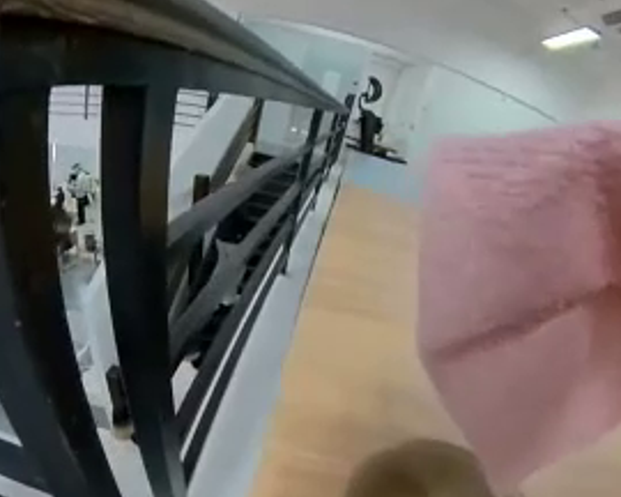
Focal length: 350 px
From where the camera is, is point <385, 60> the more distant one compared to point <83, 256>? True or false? False.
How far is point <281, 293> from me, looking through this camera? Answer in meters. 1.72 metres.
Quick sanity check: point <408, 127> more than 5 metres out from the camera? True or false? True.
